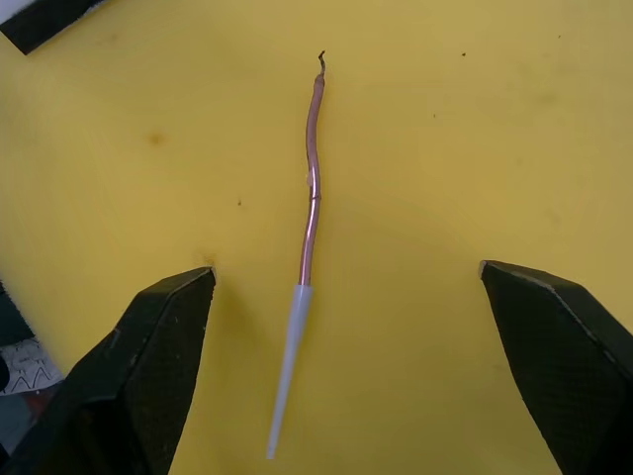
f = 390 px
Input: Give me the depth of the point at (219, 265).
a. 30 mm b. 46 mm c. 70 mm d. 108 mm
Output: d.
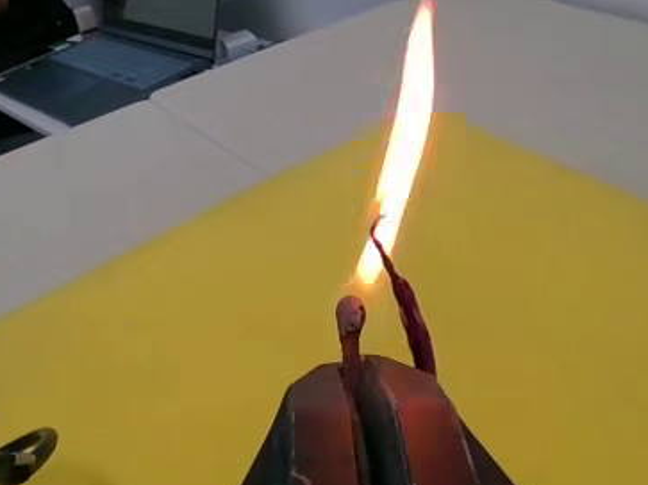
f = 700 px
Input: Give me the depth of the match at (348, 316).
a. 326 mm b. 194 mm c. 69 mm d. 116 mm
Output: d.
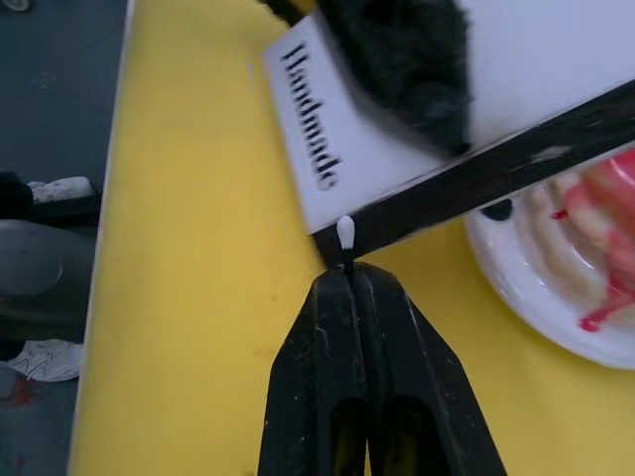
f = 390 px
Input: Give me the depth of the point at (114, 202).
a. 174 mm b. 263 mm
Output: a.
